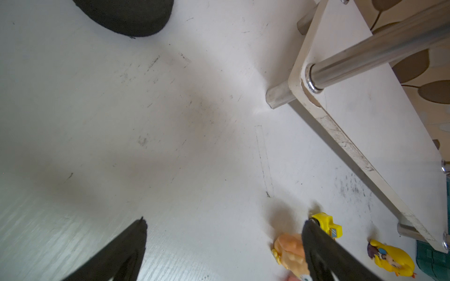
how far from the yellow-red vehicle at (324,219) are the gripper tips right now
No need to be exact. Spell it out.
Nineteen centimetres.
